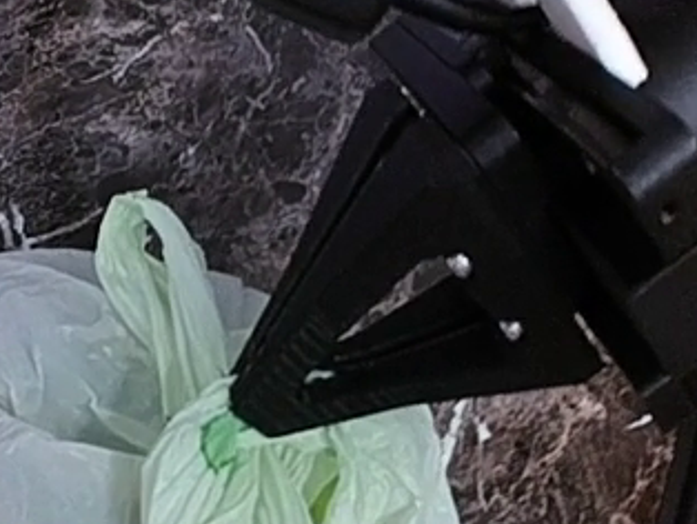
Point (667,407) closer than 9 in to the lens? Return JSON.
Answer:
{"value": true}
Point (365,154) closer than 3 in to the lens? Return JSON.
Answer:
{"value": false}
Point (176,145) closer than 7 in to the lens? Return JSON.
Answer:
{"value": false}
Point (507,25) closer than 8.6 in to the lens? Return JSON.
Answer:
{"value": true}
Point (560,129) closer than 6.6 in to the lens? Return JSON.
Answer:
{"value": true}
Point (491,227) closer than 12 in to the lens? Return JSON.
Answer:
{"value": true}
